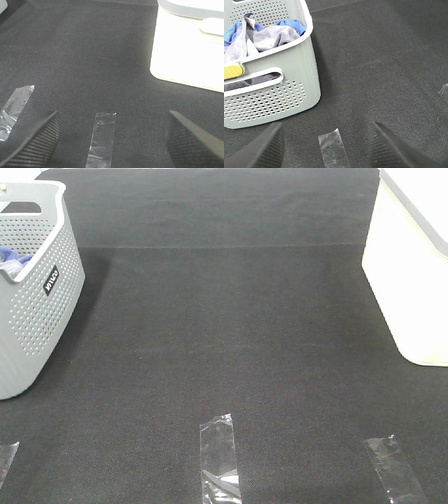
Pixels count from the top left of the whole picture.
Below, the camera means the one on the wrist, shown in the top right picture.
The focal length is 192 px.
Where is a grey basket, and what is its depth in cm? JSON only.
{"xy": [279, 97], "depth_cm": 37.2}
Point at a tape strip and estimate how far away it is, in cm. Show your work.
Location: (334, 156)
Opposite edges: (324, 165), (347, 157)
Size in pixels = √((347 − 324)² + (165 − 157)²) = 24 px
Real size ≈ 4.5 cm
Distance from the camera = focal length × real size / size in pixels = 192 × 4.5 / 24 = 36.0 cm
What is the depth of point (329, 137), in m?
0.392
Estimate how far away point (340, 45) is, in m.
0.581
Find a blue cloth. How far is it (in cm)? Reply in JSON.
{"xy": [295, 23], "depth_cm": 53.3}
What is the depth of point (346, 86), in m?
0.473
